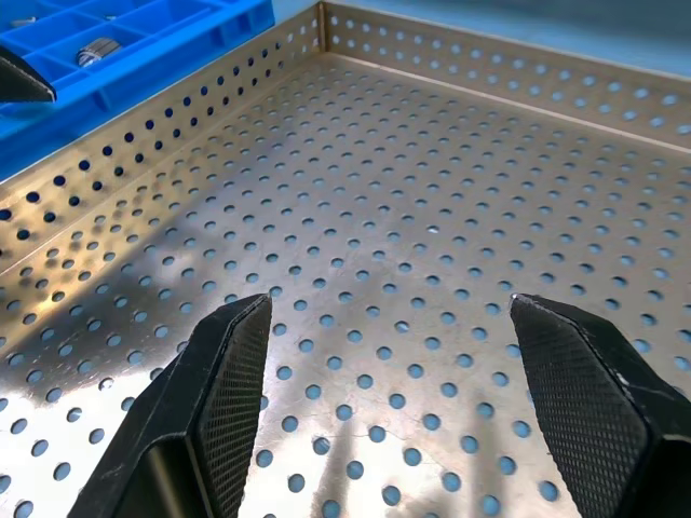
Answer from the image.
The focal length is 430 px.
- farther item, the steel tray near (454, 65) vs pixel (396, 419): the steel tray near (454, 65)
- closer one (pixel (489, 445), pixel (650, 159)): pixel (489, 445)
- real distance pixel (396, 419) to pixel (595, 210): 165mm
